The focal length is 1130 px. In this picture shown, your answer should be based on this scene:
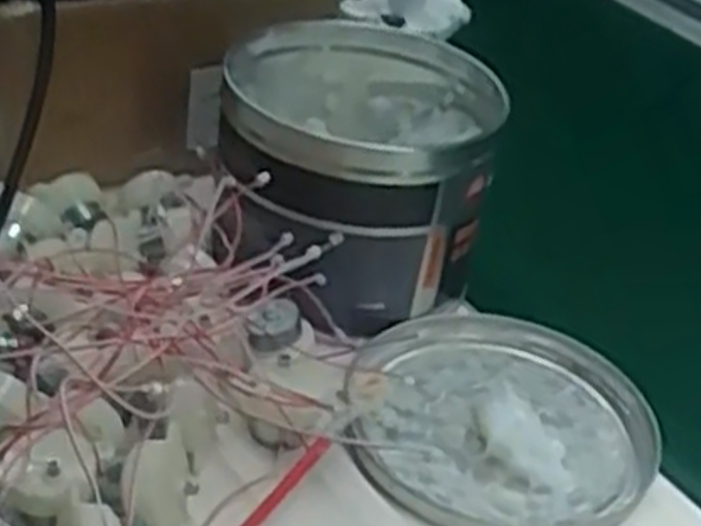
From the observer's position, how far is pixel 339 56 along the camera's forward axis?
0.56 meters

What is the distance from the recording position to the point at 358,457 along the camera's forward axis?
1.436 ft

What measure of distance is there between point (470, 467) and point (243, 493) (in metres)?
0.10

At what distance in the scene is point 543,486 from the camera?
1.477 feet

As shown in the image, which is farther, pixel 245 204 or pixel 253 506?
pixel 245 204

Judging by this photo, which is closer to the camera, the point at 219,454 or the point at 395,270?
the point at 219,454

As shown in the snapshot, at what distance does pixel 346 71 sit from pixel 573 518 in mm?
251

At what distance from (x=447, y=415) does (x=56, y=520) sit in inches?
6.94

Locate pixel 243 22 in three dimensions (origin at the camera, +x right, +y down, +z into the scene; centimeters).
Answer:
(-5.3, -11.9, 56.1)

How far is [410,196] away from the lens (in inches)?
18.58

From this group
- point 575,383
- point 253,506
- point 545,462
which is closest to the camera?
point 253,506

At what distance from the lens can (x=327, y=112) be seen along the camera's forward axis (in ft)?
1.92

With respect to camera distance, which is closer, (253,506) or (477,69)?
(253,506)

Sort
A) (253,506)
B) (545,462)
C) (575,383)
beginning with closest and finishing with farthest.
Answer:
(253,506) < (545,462) < (575,383)

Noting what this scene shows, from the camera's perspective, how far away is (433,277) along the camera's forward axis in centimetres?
50.8

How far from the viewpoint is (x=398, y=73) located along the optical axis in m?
0.56

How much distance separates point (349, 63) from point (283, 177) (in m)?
0.14

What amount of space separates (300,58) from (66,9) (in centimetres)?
11.4

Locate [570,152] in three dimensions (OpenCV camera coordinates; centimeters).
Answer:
(27.2, -13.6, 141.0)

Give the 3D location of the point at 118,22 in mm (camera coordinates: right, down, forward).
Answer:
(-110, -114, 536)

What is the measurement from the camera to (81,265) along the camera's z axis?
1.471 ft

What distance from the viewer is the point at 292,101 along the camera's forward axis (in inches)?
22.42

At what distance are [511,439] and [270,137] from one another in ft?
0.52
